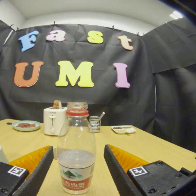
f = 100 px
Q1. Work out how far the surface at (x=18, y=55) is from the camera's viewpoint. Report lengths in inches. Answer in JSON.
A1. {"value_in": 32.1}

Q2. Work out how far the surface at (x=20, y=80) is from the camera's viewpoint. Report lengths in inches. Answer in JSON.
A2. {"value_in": 31.1}

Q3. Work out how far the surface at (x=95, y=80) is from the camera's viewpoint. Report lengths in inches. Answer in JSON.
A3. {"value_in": 36.7}

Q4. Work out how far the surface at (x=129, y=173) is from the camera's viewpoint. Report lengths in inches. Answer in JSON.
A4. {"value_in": 2.6}

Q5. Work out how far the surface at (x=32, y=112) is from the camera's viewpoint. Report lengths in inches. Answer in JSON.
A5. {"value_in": 30.6}

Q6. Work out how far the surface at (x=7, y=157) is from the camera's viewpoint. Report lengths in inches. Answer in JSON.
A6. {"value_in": 7.5}

